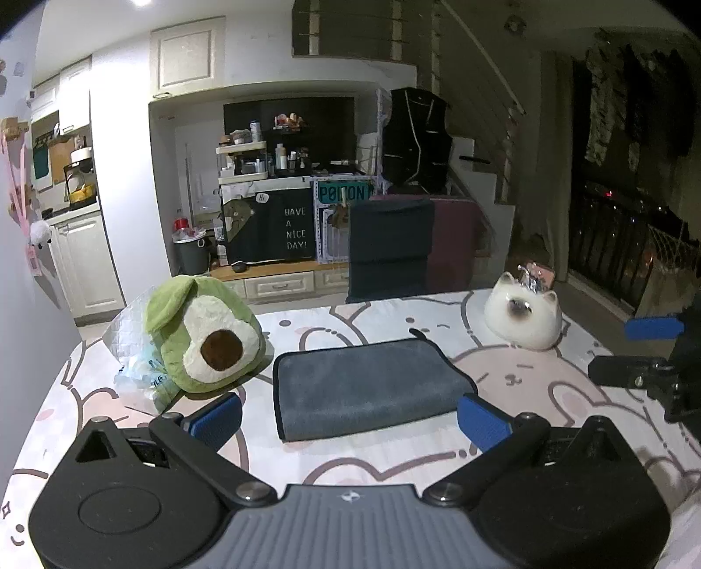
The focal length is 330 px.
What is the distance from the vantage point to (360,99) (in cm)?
202.1

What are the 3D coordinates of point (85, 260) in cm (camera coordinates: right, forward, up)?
(-192.7, 178.5, 43.2)

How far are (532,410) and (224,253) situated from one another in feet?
7.187

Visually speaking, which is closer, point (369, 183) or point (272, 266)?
point (369, 183)

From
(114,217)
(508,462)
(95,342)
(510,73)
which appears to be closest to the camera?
(508,462)

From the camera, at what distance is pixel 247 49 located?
1359 mm

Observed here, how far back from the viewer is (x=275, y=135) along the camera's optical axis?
6.240 feet

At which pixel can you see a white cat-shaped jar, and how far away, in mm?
(523,317), 579 mm

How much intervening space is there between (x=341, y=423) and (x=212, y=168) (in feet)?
7.777

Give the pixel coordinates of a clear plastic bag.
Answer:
[131, 350]

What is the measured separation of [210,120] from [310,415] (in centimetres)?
238.7

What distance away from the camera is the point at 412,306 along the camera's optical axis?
744 millimetres

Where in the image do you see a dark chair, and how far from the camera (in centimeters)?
(388, 249), 137.0 centimeters

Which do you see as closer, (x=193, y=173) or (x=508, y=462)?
(x=508, y=462)

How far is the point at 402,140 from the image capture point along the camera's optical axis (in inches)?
72.97

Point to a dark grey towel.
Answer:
[368,385]

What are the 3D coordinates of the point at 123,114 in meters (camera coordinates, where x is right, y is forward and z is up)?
(-1.398, 1.360, 1.275)

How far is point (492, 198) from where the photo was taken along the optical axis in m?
2.241

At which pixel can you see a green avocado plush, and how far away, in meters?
(203, 335), 0.472 meters

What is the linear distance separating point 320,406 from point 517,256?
2.800m

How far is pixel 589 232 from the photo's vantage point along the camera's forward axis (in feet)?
7.808

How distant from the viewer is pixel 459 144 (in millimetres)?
1948
